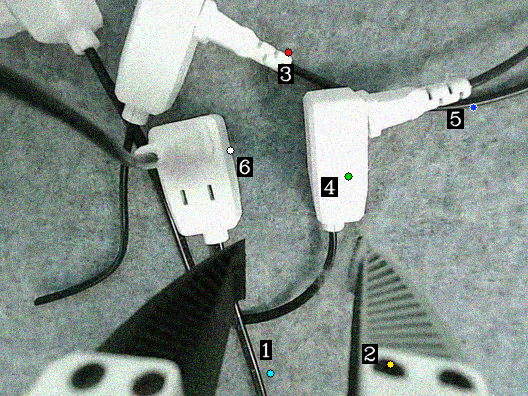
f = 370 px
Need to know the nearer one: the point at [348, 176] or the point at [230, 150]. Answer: the point at [348, 176]
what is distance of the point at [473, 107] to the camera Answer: 15.5 cm
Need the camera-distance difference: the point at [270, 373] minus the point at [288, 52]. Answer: 4.5 cm
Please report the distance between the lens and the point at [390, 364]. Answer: 7.6 cm
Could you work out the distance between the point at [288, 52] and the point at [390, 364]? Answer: 12.4 cm
